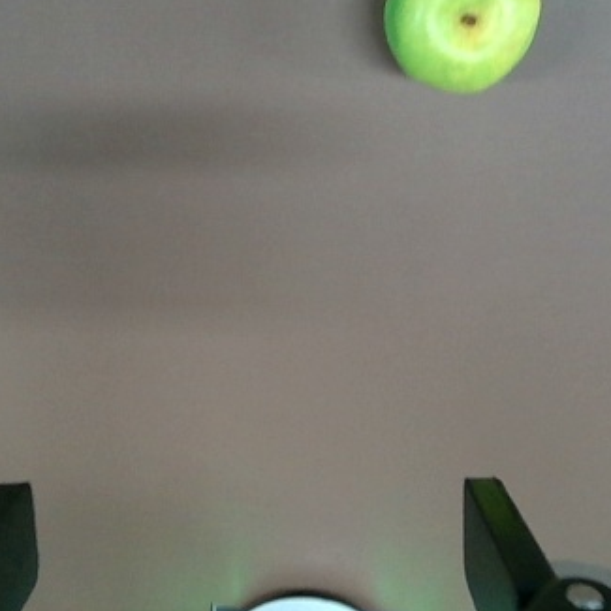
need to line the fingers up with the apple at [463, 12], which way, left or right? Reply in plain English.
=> Right.
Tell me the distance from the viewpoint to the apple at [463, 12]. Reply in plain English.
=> Roughly 36.2 centimetres.
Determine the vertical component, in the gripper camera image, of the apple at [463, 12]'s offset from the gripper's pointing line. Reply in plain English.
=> 14.4 centimetres up relative to the gripper axis.
